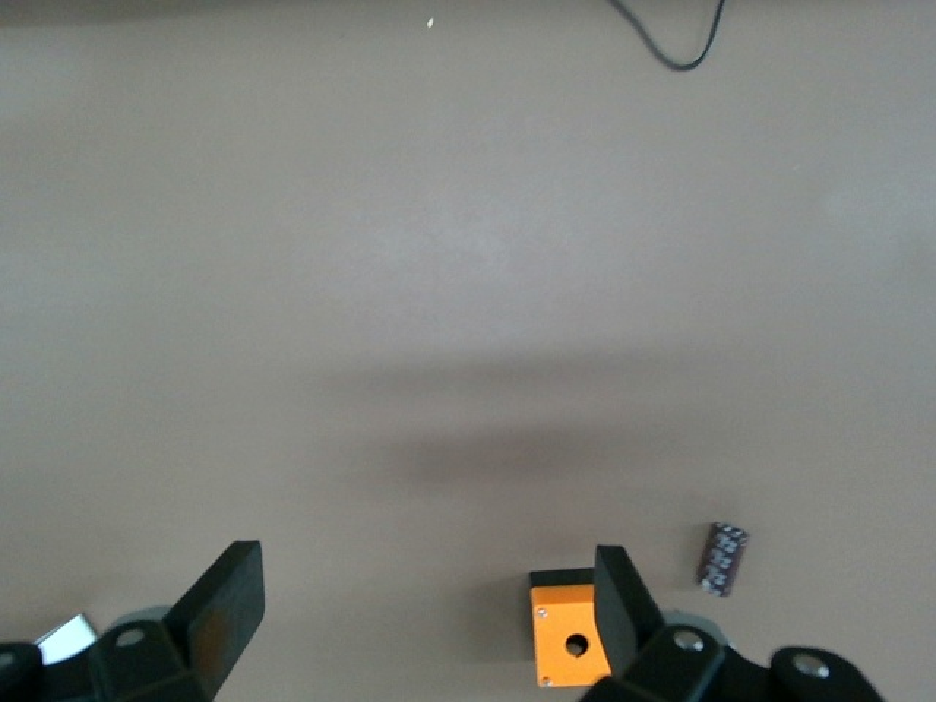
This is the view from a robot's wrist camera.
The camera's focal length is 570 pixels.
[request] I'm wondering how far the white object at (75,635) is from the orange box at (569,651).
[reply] 482 millimetres
